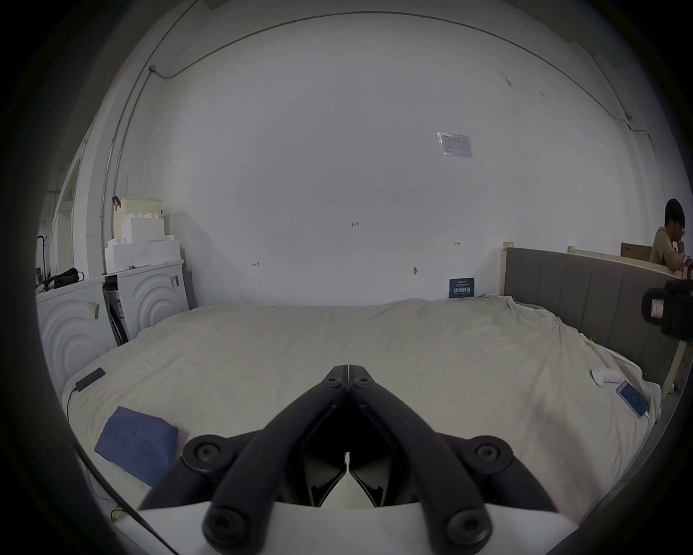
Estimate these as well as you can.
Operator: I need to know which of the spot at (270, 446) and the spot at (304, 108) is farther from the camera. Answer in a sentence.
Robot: That's the spot at (304, 108).
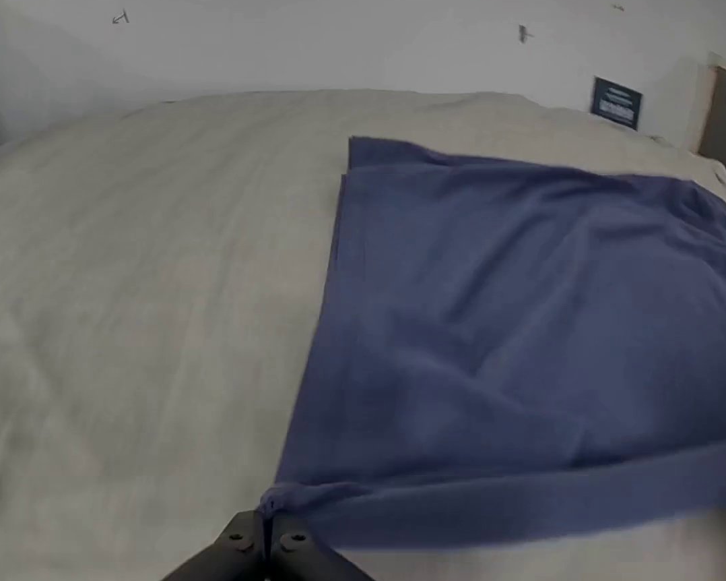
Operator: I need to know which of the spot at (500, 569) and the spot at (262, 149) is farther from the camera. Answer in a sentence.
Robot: That's the spot at (262, 149).
